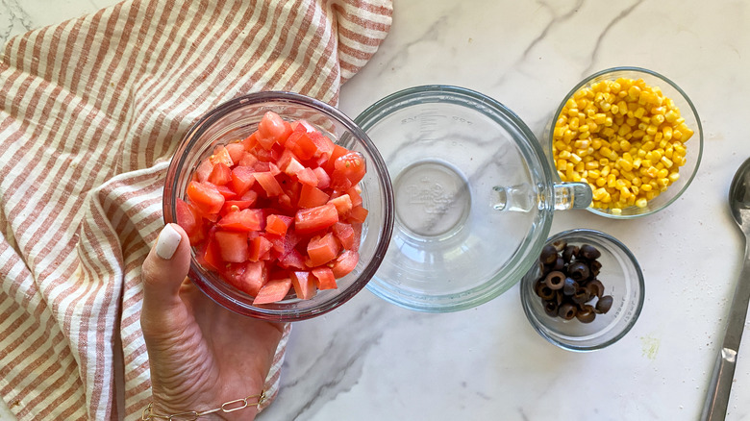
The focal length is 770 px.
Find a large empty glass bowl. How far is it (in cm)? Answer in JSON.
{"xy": [461, 197], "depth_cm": 64.4}
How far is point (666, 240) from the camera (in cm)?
66.4
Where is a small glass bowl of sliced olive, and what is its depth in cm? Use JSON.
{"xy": [583, 290], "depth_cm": 63.1}
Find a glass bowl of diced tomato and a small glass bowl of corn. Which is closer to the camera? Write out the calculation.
Glass bowl of diced tomato: pixel (280, 205), depth ≈ 51.1 cm
Small glass bowl of corn: pixel (626, 140), depth ≈ 64.8 cm
Comparison: 51.1 < 64.8
Closer: glass bowl of diced tomato
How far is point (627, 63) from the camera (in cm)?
66.8
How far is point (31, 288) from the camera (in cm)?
61.1
